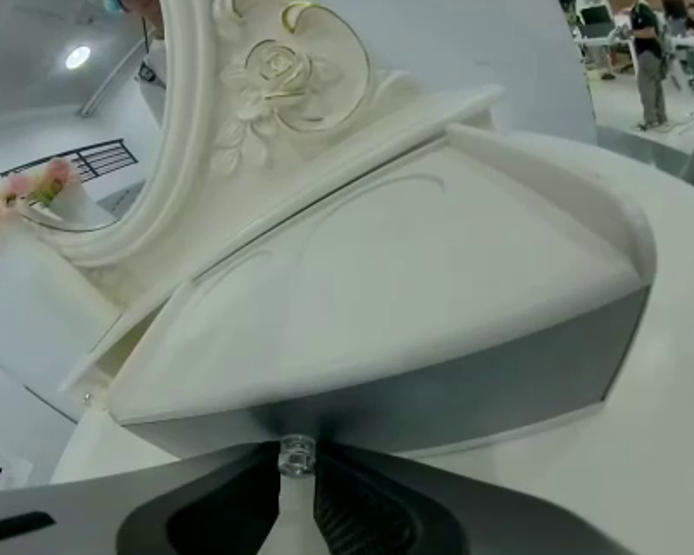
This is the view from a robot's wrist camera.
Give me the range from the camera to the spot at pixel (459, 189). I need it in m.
about 0.109 m
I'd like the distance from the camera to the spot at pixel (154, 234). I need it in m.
about 0.293 m
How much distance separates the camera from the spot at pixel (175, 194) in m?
about 0.272 m
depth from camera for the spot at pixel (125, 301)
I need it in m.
about 0.331 m
